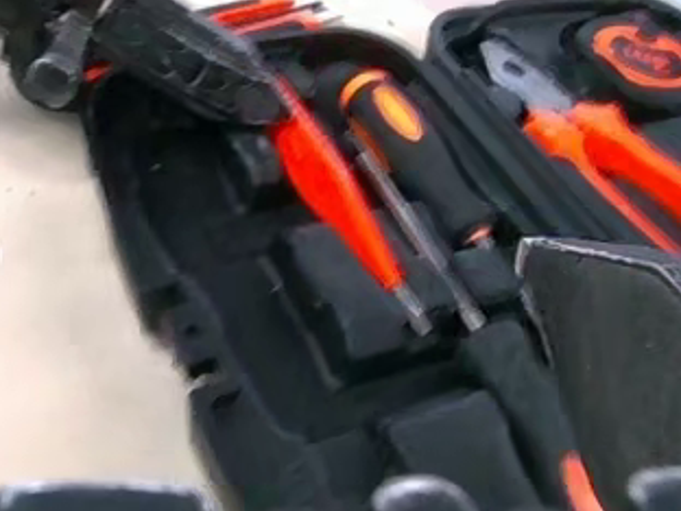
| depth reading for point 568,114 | 32.2 centimetres |
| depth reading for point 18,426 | 20.7 centimetres |
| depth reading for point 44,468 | 20.2 centimetres |
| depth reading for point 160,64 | 26.5 centimetres |
